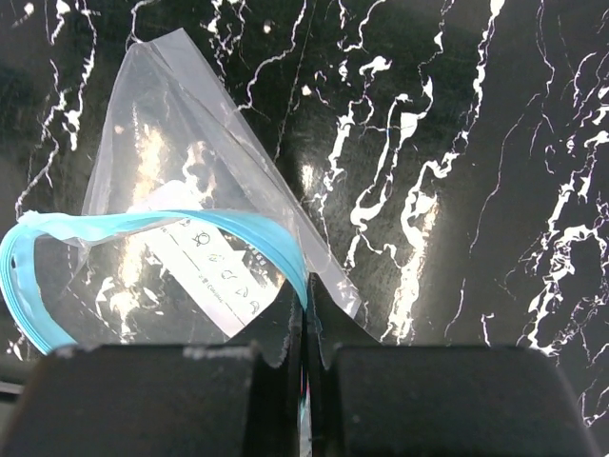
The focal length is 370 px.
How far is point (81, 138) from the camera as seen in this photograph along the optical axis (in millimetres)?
262

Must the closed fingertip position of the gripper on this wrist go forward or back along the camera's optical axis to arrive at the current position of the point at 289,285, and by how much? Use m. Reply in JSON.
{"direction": "back", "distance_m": 0.023}

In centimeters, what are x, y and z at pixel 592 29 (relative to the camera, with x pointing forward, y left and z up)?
(27.4, -21.1, 15.1)

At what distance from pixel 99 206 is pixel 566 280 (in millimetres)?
386

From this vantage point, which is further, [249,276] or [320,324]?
[249,276]

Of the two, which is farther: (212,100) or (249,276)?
(249,276)

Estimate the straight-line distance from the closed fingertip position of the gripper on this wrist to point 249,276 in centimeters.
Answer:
15.8

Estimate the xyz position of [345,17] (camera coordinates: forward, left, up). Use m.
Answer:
(0.259, -0.026, 0.150)

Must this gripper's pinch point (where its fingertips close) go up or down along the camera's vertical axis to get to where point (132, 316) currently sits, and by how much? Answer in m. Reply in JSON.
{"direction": "down", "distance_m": 0.047}

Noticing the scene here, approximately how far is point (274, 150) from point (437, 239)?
14.7 cm

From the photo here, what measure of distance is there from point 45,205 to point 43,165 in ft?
0.095

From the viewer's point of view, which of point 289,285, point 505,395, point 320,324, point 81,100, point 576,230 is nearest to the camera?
point 505,395

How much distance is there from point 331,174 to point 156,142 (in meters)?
0.132

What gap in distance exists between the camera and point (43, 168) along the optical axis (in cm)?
26.4

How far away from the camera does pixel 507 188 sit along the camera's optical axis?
0.972ft

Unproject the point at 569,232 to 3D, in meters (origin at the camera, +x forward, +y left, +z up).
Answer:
(0.309, -0.219, 0.000)

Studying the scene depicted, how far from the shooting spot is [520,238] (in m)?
0.306

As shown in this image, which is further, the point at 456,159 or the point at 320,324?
the point at 456,159

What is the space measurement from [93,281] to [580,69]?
0.406 m

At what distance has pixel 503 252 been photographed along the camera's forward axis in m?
0.308

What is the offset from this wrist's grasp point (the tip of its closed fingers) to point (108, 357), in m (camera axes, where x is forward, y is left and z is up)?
(-0.116, 0.016, 0.008)

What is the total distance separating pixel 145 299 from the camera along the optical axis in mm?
292

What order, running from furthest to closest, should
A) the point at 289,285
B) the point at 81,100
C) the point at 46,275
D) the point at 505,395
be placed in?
the point at 46,275, the point at 81,100, the point at 289,285, the point at 505,395

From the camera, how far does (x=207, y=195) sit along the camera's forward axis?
288mm

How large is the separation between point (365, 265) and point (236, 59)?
0.181m

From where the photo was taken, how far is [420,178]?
0.288 meters

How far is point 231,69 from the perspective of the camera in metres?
0.260
